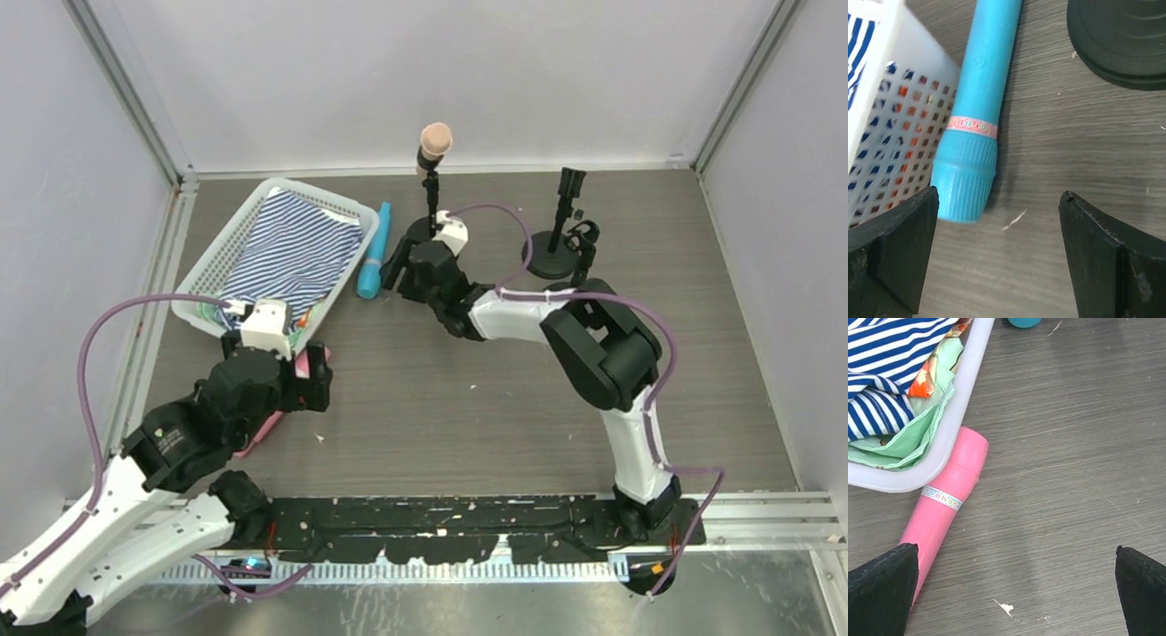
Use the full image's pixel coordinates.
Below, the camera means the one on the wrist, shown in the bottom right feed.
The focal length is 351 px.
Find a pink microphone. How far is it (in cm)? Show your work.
Location: (941, 508)
Edge pixels: (915, 507), (950, 524)
Span in the image = √((950 − 915)² + (524 − 507)²) = 39 px
Real span ≈ 3.3 cm
Depth = focal length × real span ÷ span in the image = 351 × 3.3 ÷ 39 = 29.7 cm
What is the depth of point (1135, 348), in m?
0.375
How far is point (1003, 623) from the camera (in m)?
0.321
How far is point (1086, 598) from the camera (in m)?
0.331
